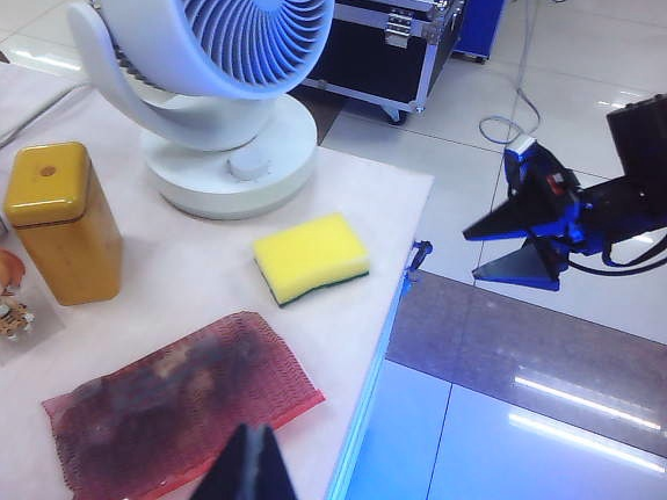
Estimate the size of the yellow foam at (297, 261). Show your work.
True size ≈ 10.3 cm
Edges: (264, 274), (358, 239)
Size in pixels = sqrt((358 - 264)^2 + (274 - 239)^2) = 100 px
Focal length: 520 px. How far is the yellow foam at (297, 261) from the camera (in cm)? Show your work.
Distance from the camera = focal length * true size / size in pixels = 520 * 10.3 / 100 = 53.6 cm
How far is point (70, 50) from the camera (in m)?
2.308
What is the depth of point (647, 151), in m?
0.468
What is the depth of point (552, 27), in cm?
247.7
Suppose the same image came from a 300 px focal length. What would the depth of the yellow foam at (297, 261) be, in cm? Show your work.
Distance from the camera = focal length * true size / size in pixels = 300 * 10.3 / 100 = 30.9 cm
